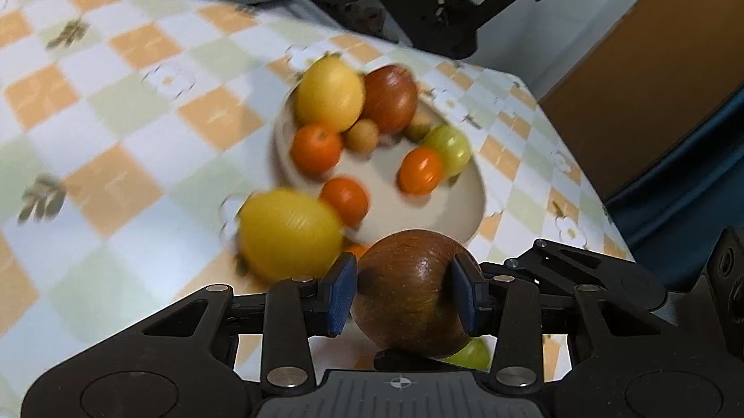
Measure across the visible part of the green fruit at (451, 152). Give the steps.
True size ≈ 4.5 cm
Edges: (434, 128), (463, 168)
Apparent size = √((463 − 434)² + (168 − 128)²) = 49 px
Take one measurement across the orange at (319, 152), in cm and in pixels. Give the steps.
True size ≈ 3.7 cm
Edges: (293, 139), (337, 161)
Apparent size = √((337 − 293)² + (161 − 139)²) = 49 px
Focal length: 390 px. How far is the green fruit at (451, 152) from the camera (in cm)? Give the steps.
Depth = focal length × true size ÷ apparent size = 390 × 4.5 ÷ 49 = 35.8 cm
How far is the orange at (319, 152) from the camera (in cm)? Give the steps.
Depth = focal length × true size ÷ apparent size = 390 × 3.7 ÷ 49 = 29.4 cm
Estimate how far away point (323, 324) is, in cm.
10.2
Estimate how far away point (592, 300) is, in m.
0.09
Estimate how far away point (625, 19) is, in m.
0.72
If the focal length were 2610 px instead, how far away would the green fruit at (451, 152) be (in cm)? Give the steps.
Depth = focal length × true size ÷ apparent size = 2610 × 4.5 ÷ 49 = 239.7 cm
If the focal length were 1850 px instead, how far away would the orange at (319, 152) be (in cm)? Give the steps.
Depth = focal length × true size ÷ apparent size = 1850 × 3.7 ÷ 49 = 139.7 cm
